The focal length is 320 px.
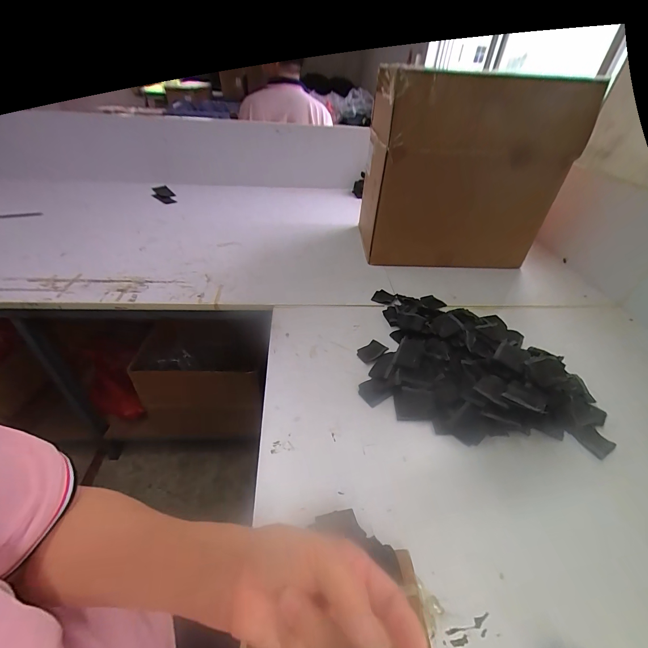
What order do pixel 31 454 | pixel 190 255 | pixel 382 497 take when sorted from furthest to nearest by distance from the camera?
pixel 190 255
pixel 382 497
pixel 31 454

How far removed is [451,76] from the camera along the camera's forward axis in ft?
2.125

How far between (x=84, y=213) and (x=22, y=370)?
0.616 meters

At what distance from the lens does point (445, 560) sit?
1.216 ft

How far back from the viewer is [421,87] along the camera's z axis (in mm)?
692

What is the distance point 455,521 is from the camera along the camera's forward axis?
40.4 centimetres

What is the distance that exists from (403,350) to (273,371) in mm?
239

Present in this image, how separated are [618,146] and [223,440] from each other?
1.573m

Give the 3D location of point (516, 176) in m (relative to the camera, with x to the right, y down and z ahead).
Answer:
(0.480, -0.367, 0.790)

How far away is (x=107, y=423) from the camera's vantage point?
1137 mm

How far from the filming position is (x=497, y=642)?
12.74 inches

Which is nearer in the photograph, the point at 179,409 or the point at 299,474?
the point at 299,474

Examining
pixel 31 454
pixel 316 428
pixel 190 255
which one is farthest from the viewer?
pixel 190 255

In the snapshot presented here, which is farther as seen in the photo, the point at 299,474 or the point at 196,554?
the point at 299,474

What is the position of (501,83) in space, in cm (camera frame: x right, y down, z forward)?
(37.1, -50.4, 66.3)

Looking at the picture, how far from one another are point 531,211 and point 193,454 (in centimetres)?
137.2

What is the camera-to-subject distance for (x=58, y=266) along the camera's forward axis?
92.3cm

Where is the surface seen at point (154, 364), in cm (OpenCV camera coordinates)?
(-53.0, 12.7, 99.2)

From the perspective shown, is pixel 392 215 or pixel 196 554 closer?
pixel 196 554

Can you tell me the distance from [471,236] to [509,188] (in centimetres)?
14.8

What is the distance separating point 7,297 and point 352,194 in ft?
4.311

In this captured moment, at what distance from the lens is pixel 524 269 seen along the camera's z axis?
937mm

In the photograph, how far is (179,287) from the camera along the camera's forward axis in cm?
80.3
